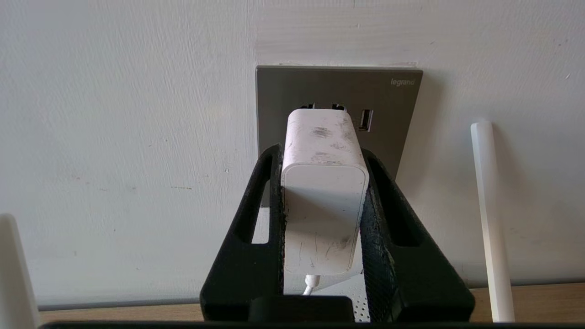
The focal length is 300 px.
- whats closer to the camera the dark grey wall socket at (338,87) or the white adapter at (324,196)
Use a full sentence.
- In the depth comparison of the dark grey wall socket at (338,87) and the white adapter at (324,196), the closer one is the white adapter.
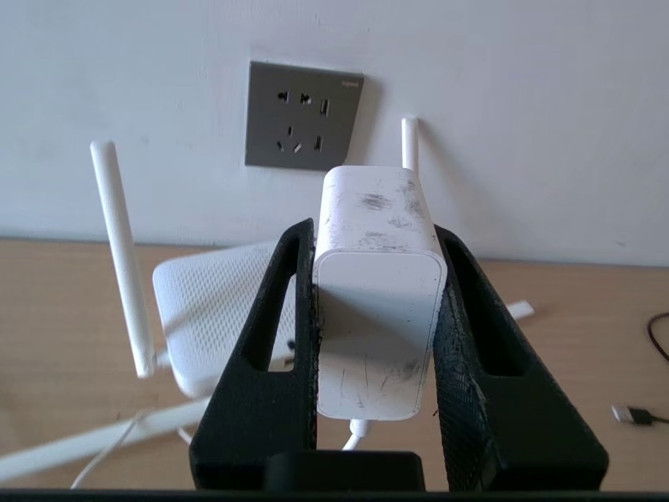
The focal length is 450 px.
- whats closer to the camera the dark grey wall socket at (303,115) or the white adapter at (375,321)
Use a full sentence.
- In the depth comparison of the dark grey wall socket at (303,115) and the white adapter at (375,321), the closer one is the white adapter.
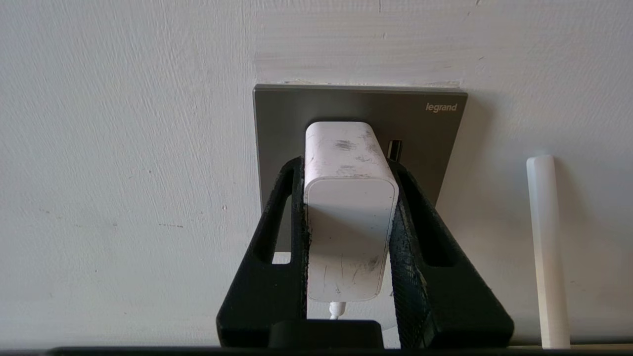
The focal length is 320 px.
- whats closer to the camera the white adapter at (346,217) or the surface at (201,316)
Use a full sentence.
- In the depth comparison of the white adapter at (346,217) and the surface at (201,316), the closer one is the white adapter at (346,217).
